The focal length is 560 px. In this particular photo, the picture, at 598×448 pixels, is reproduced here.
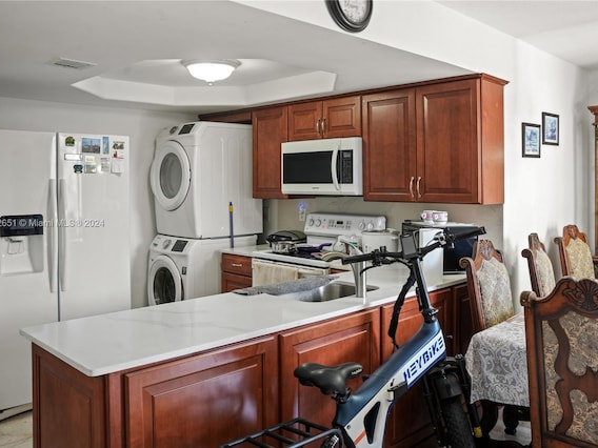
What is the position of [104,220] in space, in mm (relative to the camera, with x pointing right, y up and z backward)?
(-1330, 25, -3873)

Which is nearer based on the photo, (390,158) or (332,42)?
(332,42)

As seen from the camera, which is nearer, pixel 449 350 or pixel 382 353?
pixel 382 353

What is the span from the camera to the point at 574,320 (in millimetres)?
1858

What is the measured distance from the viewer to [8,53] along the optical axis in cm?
279

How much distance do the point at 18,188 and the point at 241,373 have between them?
7.23 feet

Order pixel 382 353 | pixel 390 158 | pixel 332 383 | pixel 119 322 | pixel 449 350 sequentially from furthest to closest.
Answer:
pixel 390 158 → pixel 449 350 → pixel 382 353 → pixel 119 322 → pixel 332 383

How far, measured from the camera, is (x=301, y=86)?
4.15 m

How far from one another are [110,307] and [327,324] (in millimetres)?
2089

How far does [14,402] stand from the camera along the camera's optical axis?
3.52m

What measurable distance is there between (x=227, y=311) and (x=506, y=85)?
90.2 inches

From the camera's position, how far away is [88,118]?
4.58 metres

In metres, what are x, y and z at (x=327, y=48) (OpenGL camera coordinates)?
(0.14, 0.83, -2.64)

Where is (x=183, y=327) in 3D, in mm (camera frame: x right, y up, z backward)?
(-436, -393, -2135)

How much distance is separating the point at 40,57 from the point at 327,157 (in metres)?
1.96

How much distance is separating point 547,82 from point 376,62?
162 cm

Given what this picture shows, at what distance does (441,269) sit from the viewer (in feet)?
10.4

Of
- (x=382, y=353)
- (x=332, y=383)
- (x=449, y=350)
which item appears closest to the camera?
(x=332, y=383)

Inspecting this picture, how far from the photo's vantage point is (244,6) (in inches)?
79.9

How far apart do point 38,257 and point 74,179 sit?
0.55m

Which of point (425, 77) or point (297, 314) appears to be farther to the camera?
point (425, 77)

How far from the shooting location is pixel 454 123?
338 centimetres

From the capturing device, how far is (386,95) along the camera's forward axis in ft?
12.1
